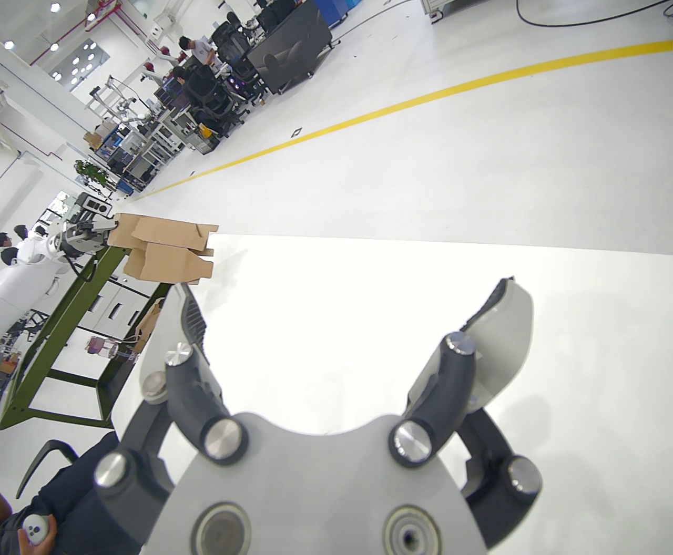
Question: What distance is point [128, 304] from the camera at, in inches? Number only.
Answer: 57.3

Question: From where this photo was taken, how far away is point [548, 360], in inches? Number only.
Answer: 8.8

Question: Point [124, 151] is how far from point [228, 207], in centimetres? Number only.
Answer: 312.6

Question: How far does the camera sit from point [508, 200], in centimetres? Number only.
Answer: 96.6

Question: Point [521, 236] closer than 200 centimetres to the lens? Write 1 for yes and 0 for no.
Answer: 1

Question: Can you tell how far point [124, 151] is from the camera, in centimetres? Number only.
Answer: 400.6

